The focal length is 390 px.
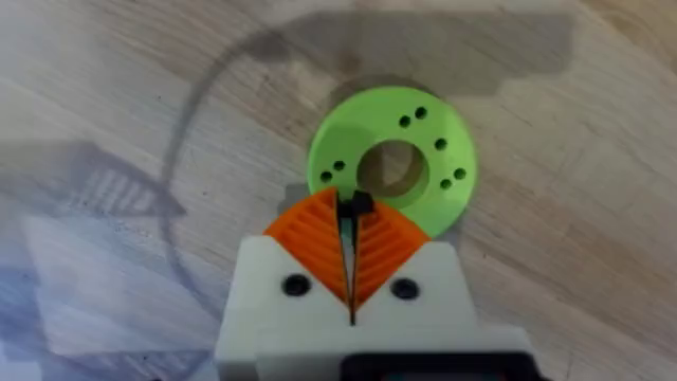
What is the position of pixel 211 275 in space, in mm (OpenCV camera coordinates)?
(-80, 55, 235)

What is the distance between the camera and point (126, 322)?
0.243 m

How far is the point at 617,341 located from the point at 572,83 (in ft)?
0.586

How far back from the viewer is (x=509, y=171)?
0.220m

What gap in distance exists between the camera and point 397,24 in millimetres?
194

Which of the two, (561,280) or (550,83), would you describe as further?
(561,280)

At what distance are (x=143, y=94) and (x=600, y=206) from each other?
0.866 feet

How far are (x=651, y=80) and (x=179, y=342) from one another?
0.315m

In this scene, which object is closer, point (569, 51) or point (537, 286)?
point (569, 51)

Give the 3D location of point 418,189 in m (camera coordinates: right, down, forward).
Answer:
(0.042, 0.003, 0.215)

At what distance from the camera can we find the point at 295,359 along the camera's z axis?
10.6 centimetres

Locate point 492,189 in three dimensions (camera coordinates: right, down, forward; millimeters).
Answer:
(86, 3, 223)

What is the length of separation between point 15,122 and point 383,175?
0.648ft

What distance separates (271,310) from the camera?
0.134 m

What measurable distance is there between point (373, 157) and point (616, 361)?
223mm

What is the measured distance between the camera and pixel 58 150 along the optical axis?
209 mm

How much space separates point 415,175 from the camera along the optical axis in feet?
0.705

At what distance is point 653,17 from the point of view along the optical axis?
0.196m

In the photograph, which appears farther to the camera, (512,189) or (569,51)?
(512,189)

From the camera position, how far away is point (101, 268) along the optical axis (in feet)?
0.759

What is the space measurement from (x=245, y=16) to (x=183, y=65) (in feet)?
0.133
